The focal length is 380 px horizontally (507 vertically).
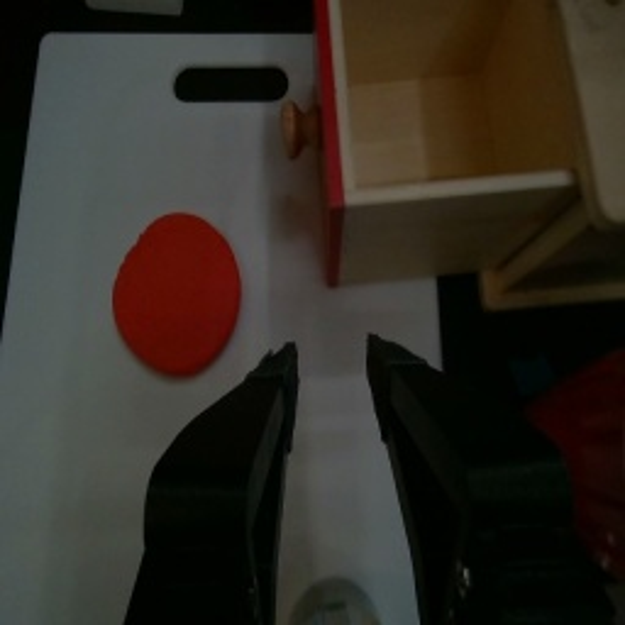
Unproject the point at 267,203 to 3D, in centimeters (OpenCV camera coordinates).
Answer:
(-2.6, -4.9, 22.9)

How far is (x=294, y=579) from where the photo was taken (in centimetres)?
19.2

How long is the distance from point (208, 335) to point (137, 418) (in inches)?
2.01

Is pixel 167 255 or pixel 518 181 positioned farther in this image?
pixel 167 255

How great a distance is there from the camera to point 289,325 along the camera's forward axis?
21.6 cm

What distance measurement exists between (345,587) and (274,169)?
179 millimetres

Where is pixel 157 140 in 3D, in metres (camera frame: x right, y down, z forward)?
(-0.095, -0.080, 0.236)

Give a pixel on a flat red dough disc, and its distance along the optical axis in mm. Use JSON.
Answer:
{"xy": [181, 296], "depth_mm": 207}

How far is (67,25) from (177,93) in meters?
0.086

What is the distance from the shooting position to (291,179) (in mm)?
233

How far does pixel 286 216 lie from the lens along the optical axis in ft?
0.749

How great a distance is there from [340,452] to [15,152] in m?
0.238

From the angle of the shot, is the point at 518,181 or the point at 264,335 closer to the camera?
the point at 518,181

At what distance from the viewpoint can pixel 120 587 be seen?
0.190 meters

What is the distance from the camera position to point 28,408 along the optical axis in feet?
0.671

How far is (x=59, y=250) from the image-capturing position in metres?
0.221

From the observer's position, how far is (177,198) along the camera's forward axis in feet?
0.749
